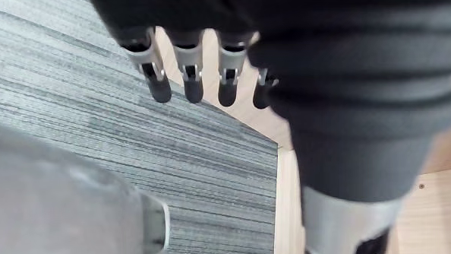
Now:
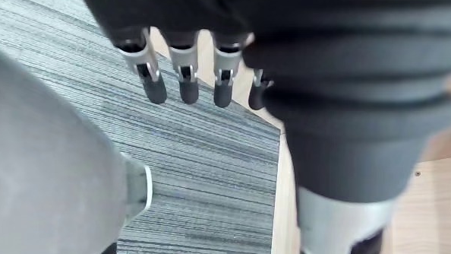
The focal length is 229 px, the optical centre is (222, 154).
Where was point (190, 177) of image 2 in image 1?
[184, 196]
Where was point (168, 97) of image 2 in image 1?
[161, 111]
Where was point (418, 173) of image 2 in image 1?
[422, 186]
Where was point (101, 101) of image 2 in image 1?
[88, 117]
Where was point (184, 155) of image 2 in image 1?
[177, 172]
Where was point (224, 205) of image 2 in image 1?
[221, 225]
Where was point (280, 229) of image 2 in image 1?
[281, 249]
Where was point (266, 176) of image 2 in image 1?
[264, 192]
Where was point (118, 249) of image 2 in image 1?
out of view
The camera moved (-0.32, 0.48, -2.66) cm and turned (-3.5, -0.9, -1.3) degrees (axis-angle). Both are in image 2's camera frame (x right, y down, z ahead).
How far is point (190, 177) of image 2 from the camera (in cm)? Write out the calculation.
Match in image 1: (184, 196)
Lens distortion: small
Without the rotation = (184, 196) rotated by (3.5, 0.9, 1.3) degrees = (187, 181)
Parallax in y = 181 - 177 = 4 px, too small to triangulate
Depth by eye ≈ 50.3 cm
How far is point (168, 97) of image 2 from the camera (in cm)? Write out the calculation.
Match in image 1: (161, 111)
Lens distortion: small
Without the rotation = (161, 111) rotated by (3.5, 0.9, 1.3) degrees = (165, 95)
Parallax in x = 165 - 168 = -3 px, too small to triangulate
Depth by eye ≈ 51.7 cm
